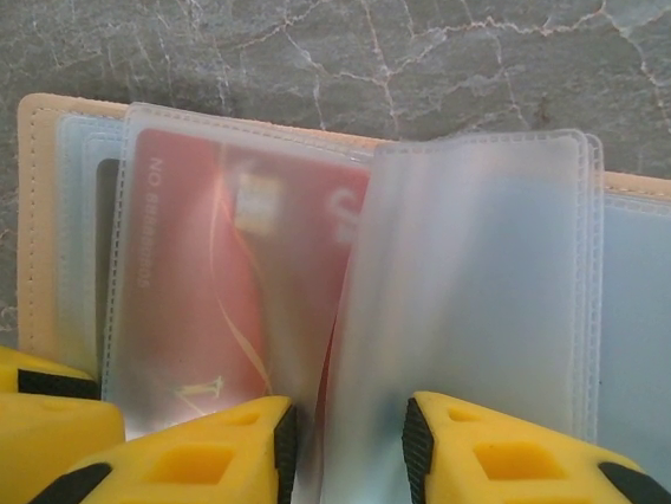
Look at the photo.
the spot at (78, 183) or the spot at (207, 444) in front: The spot at (207, 444).
lens-to-spot at (304, 47) distance: 9.4cm.
the red card seen at (223, 266) camera depth: 9.3cm.
3D distance between the spot at (490, 202) and the spot at (207, 444): 6.0cm.
the spot at (490, 202) distance to camera: 7.9cm.
est. distance the red card seen at (223, 266) to the spot at (12, 427): 4.1cm.
the spot at (304, 47) to the spot at (325, 252) straight line: 4.3cm.
